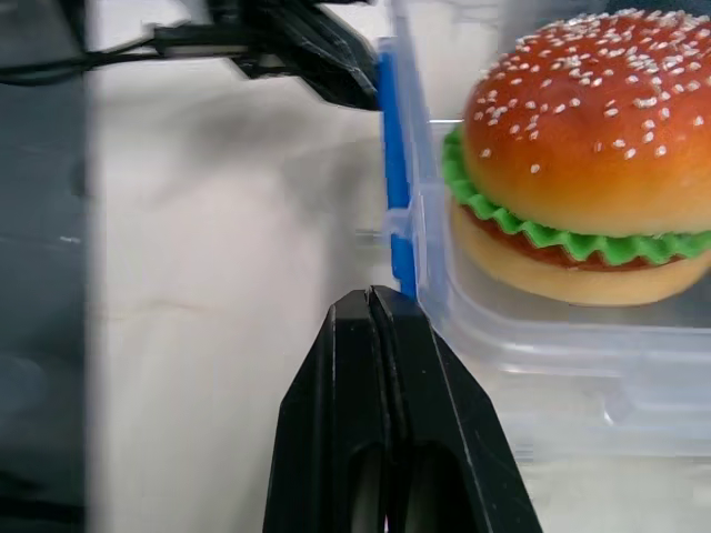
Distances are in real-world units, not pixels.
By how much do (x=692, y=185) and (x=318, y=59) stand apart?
144 mm

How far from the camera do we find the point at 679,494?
15.1 centimetres

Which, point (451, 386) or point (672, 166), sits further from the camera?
point (672, 166)

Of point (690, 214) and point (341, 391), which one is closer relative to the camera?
point (341, 391)

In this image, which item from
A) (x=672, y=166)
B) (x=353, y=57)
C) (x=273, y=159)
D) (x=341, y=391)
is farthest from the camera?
(x=273, y=159)

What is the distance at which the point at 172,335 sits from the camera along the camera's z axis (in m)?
0.197

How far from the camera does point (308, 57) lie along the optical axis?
0.188 metres

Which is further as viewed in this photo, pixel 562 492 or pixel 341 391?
pixel 562 492

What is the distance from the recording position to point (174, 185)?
0.252 metres

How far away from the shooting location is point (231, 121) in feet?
0.947

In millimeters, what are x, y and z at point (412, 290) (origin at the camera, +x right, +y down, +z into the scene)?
(19, 7, 130)

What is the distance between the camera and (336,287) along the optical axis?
210 millimetres

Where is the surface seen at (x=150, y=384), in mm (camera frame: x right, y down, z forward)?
(-84, 50, 184)

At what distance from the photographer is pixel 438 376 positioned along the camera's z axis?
0.064 m

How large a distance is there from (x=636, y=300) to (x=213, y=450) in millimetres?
173

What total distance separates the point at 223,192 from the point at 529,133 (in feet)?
0.549

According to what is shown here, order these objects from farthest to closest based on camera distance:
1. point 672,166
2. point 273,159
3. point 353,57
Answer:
point 273,159 → point 353,57 → point 672,166

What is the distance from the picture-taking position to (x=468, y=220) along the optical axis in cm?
17.7

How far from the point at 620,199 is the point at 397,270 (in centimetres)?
7.3

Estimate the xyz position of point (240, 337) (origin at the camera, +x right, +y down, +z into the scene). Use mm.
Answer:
(-49, 32, 197)

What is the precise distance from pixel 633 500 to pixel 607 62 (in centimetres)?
15.2

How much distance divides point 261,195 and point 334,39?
0.097m

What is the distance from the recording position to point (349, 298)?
0.088 m
